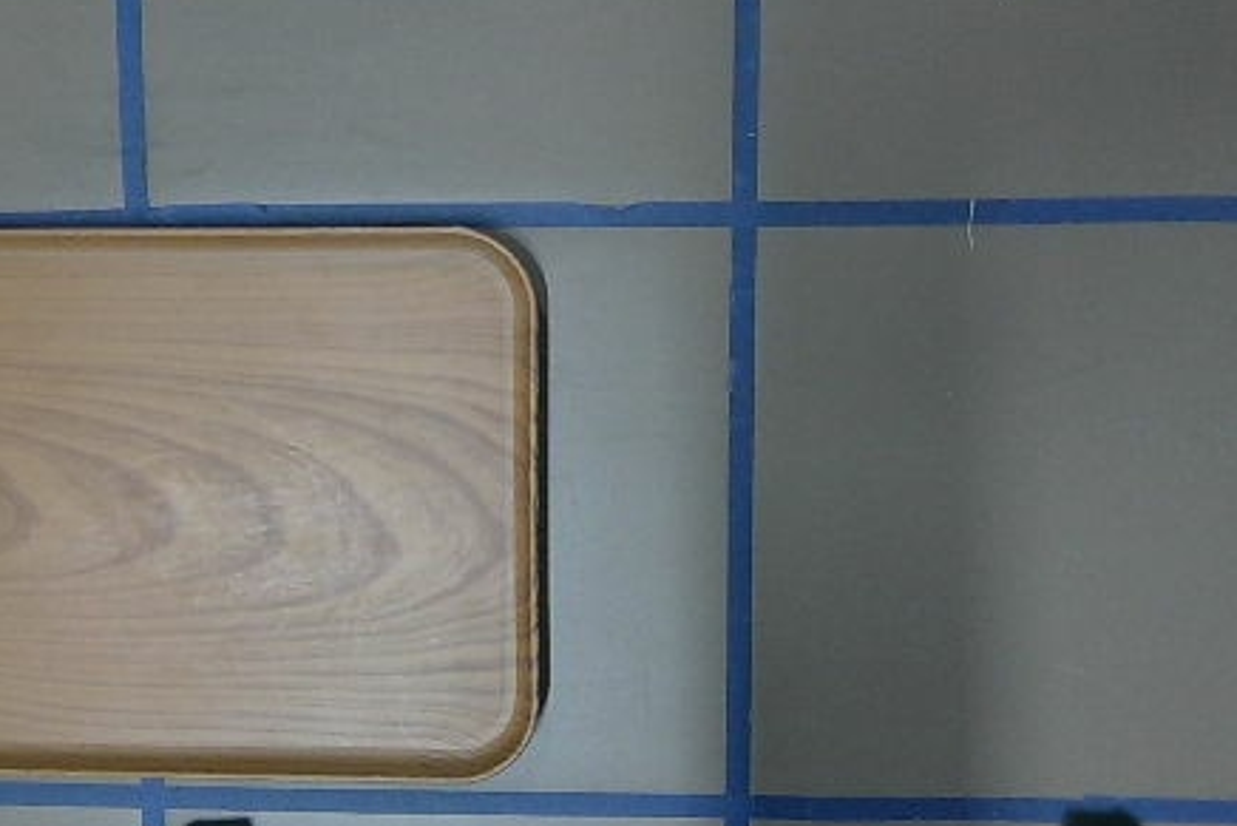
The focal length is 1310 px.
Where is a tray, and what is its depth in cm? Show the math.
Location: (146, 503)
Opposite edges: (157, 231), (157, 770)
Size in pixels = 770 - 231 = 539 px
True size ≈ 22.3 cm
Depth = focal length · true size / size in pixels = 1310 · 22.3 / 539 = 54.2 cm
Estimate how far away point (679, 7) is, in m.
0.509
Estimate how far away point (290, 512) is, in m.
0.532
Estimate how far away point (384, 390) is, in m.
0.526
